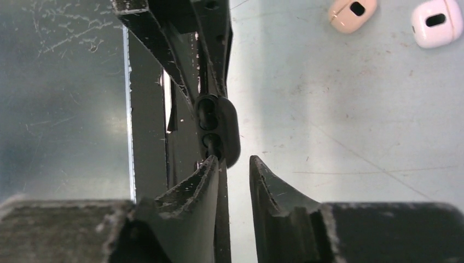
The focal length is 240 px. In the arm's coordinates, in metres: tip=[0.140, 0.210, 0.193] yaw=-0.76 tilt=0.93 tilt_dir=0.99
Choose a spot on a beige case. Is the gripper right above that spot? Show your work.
Beige case: at (347, 22)
Going straight down, the gripper lands at: (265, 148)
Error right in the picture ≈ 0.106 m
Error up in the picture ≈ 0.156 m
Picture right, in the arm's axes = (cos(yaw), sin(yaw)) = (cos(-0.76), sin(-0.76)) = (0.725, -0.689)
Picture up, in the arm's axes = (-sin(yaw), cos(yaw)) = (0.689, 0.725)
Move = error right · picture right + error up · picture up = 0.106 · (0.725, -0.689) + 0.156 · (0.689, 0.725) = (0.184, 0.040) m
Target = tip + move = (0.140, 0.210) + (0.184, 0.040) = (0.324, 0.250) m
Length of the move = √(0.184² + 0.040²) = 0.188 m
Lined up (within 0.02 m)? 0.188 ≥ 0.02, so no
